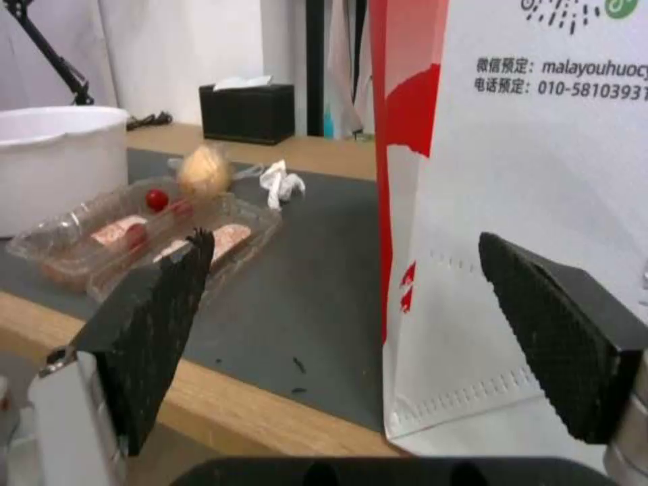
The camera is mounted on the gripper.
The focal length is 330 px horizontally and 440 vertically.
Q: what is distance between the spot at <323, 229> and the spot at <457, 298>
Report lengths in centimeters. Round it. Number only.
A: 29
Q: Estimate how far from the lens the spot at <167, 60> is. Report lengths in centimeters. Round it. Number only.
A: 99
Q: Checking: how far is the spot at <323, 229> from my camera right now? Report lengths in centimeters. Round it. Number only.
A: 44
Q: Tell me the distance between the camera and the spot at <290, 70>. Report lengths in centimeters. Round it. Number only.
A: 103
Q: camera to the spot at <503, 77> distance pls
Report lengths in centimeters. Round it. Number only.
A: 14
